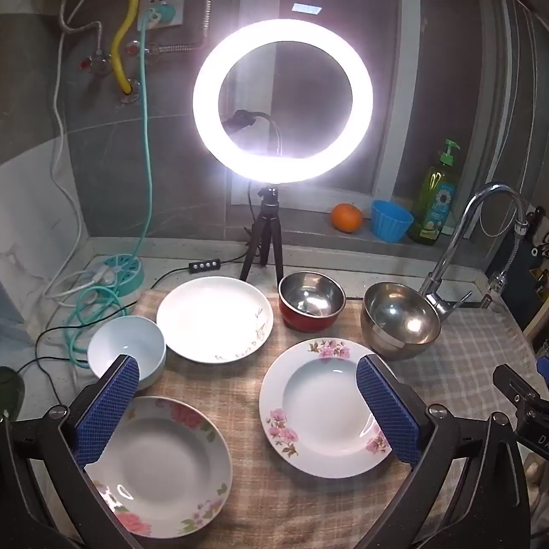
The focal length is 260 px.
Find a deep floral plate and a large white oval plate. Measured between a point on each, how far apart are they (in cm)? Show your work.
Deep floral plate: at (317, 420), depth ≈ 29.4 cm
Large white oval plate: at (214, 319), depth ≈ 42.1 cm
Gap across the image ≈ 18.7 cm
Depth gap = 42.1 - 29.4 = 12.7 cm
Straight-line distance = √(gap across the image² + depth gap²) = √(18.7² + 12.7²) = 22.6 cm
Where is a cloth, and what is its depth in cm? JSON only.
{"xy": [453, 370], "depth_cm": 34.4}
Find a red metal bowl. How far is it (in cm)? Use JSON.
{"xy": [312, 300], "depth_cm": 44.3}
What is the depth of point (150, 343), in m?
0.334
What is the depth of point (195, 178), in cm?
48.3
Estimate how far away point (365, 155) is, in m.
0.556
